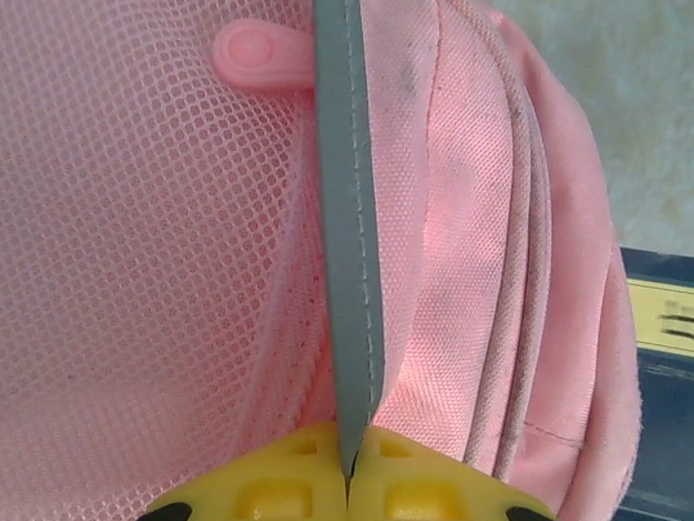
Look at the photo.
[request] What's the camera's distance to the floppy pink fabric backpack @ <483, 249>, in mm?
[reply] I'd say 118 mm.
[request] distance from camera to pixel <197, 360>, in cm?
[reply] Looks like 11.1 cm.
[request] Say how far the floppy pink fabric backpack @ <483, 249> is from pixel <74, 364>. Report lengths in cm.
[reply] My estimate is 9.5 cm.
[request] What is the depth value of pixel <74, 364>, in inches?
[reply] The camera is 4.3 in from pixel <74, 364>.
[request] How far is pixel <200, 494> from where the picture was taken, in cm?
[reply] I'd estimate 6.6 cm.
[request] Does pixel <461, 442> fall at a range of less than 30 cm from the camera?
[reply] yes
